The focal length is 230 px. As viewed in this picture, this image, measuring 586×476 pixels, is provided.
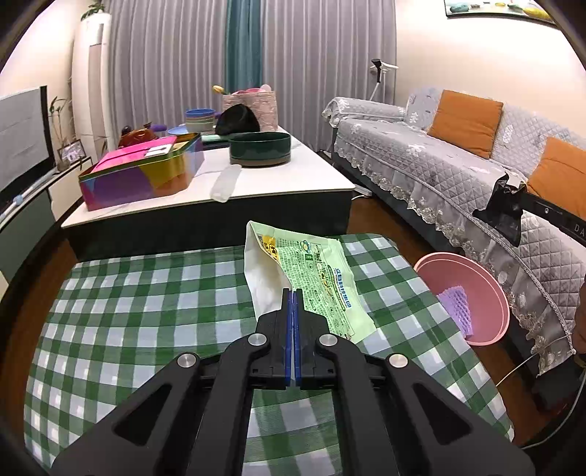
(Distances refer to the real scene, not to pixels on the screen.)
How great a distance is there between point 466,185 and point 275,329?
818mm

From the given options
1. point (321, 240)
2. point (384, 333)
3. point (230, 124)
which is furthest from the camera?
point (230, 124)

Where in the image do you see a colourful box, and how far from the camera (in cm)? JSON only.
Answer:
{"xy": [143, 176], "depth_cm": 31.5}

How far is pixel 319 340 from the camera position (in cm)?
7.8

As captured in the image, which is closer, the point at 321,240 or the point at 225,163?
the point at 321,240

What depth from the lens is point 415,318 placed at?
27.1cm

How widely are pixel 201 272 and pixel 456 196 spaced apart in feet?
2.706

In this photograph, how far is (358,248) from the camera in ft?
1.318

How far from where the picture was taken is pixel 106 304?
26.5 centimetres

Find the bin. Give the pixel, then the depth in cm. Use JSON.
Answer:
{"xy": [473, 289], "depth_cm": 40.9}

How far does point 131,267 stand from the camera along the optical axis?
338 mm

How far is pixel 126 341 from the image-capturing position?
22.2 cm

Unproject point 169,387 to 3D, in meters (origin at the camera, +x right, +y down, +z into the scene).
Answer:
(-0.039, 0.047, 0.052)

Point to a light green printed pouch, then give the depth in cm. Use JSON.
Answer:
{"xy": [311, 271], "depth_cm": 17.3}

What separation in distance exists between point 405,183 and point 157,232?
98.5 centimetres

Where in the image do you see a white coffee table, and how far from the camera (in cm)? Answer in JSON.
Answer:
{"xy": [256, 179], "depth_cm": 39.7}

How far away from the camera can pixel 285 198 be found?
1.184ft

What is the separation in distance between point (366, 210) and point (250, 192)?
3.184ft

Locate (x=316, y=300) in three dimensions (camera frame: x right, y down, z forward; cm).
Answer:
(1.7, 4.5, 16.1)

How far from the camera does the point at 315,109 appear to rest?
1.956 meters

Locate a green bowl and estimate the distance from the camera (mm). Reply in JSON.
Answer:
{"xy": [260, 148], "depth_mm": 437}

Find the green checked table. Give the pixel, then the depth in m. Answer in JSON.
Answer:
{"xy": [147, 311], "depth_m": 0.268}

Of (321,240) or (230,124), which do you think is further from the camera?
(230,124)
